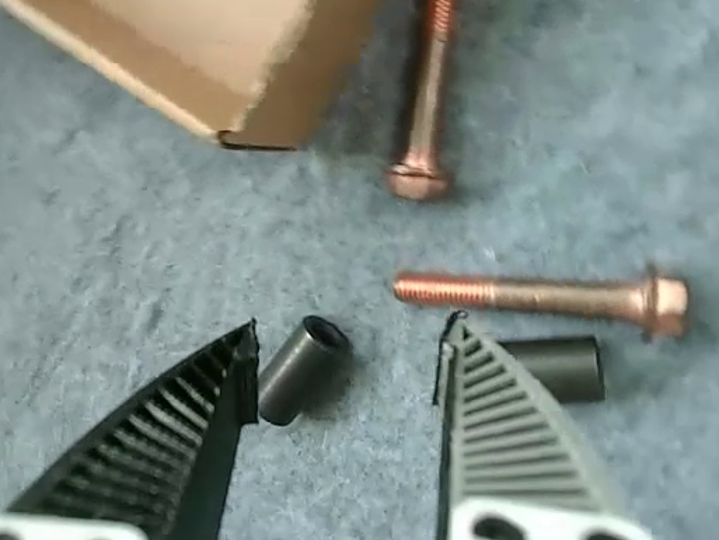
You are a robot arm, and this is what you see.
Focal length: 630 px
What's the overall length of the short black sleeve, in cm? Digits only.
3.8

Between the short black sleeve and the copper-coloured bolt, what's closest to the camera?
copper-coloured bolt

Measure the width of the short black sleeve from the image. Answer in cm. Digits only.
1.8

